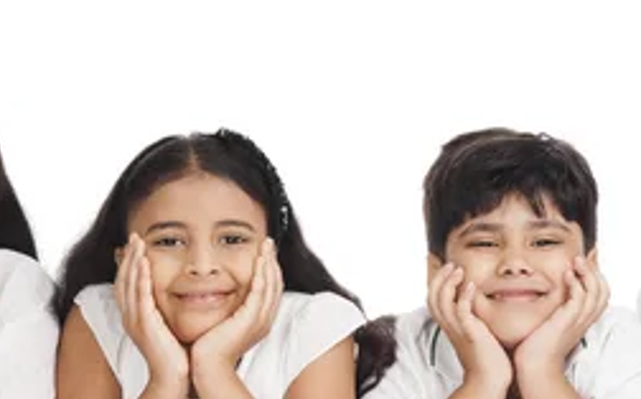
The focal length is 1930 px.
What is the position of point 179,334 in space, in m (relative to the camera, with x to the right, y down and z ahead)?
(-0.25, 0.23, 3.37)

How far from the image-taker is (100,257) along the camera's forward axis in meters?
3.59

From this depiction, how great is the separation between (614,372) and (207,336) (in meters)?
0.72

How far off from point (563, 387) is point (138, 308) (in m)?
0.73

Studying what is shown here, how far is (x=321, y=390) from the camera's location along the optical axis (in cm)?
332

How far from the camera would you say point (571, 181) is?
11.3ft

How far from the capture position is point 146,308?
330 cm

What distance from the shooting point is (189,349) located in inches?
133

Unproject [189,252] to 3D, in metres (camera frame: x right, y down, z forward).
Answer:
(-0.23, 0.09, 3.42)

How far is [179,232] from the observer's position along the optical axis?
3.43m

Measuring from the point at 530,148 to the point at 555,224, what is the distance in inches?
6.4

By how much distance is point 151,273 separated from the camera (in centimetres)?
339

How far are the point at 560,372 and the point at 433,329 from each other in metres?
0.36

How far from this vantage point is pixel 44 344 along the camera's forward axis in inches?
135

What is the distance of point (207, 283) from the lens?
3.38 meters

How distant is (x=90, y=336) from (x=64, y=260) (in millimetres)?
206

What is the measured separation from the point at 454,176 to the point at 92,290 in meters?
0.69

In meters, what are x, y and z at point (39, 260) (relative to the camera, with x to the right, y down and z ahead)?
(-0.53, 0.12, 3.68)
